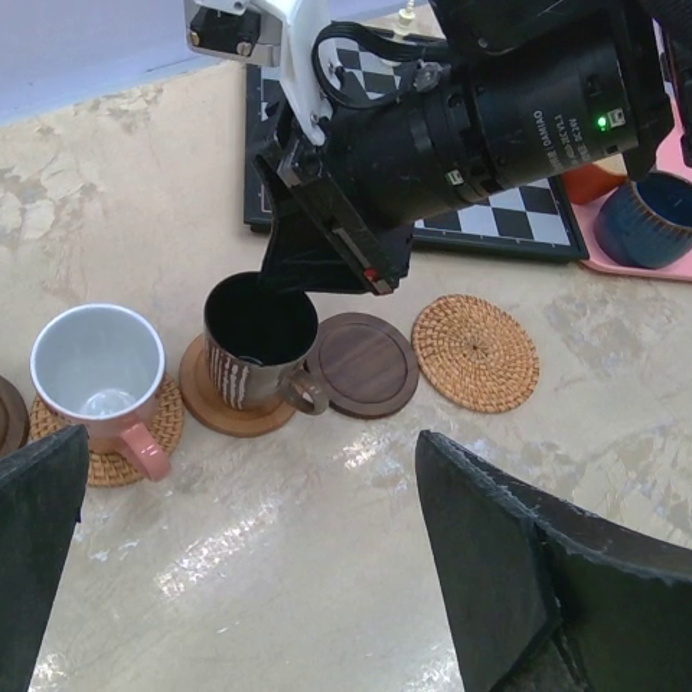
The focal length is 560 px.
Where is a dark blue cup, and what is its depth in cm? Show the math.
Position in the image: (652, 219)
Edges: (613, 260), (689, 183)
Span in pixels = sqrt((689 - 613)^2 + (260 - 183)^2) = 108 px
Physical span: about 9.4 cm
Distance = focal length * physical span / span in pixels = 560 * 9.4 / 108 = 48.7 cm
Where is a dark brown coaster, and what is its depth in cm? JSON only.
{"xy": [364, 361], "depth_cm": 42.7}
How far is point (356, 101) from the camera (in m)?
0.249
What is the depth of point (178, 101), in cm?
54.7
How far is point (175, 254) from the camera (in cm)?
45.4
